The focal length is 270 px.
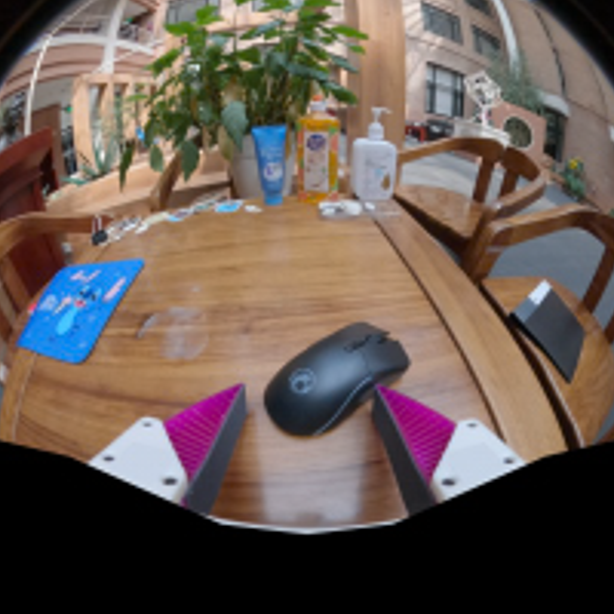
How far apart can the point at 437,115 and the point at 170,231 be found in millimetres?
7909

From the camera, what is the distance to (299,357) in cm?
20.0

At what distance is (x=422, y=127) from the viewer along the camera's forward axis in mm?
4969

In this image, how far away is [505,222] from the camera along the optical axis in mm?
520

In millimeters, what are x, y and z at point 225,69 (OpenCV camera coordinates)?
(-257, -735, 549)

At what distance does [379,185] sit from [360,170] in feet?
0.16

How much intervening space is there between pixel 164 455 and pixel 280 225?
1.328 ft

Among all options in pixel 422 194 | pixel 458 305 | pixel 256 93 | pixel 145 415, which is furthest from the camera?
pixel 422 194

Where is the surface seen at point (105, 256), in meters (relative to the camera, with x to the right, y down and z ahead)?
(-0.372, -0.087, 0.385)

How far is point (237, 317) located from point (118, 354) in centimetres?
14.2

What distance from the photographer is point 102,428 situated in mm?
166

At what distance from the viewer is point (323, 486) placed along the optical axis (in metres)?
0.15

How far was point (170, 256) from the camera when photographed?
37.2cm

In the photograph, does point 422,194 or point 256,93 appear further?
point 422,194

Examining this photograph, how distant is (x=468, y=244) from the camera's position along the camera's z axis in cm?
73.9

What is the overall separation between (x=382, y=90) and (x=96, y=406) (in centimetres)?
174.5

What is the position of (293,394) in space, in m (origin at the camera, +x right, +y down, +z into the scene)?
(-0.009, 0.060, 0.178)

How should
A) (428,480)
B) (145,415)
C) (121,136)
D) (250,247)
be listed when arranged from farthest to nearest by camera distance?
(121,136) > (250,247) > (145,415) > (428,480)

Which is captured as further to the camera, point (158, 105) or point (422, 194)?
point (422, 194)

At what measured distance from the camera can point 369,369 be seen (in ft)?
0.60

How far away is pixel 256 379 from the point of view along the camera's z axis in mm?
219

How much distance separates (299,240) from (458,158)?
223.74 inches

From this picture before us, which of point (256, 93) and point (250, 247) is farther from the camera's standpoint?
point (256, 93)
